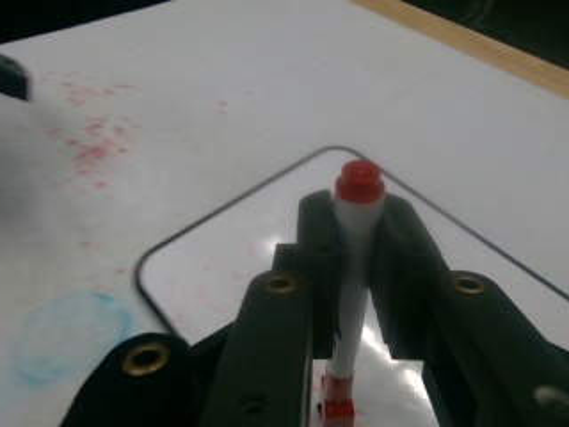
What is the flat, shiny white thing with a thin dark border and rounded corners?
A small whiteboard
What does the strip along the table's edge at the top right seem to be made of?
Wood
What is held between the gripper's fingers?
A red and white marker
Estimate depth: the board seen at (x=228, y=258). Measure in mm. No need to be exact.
209
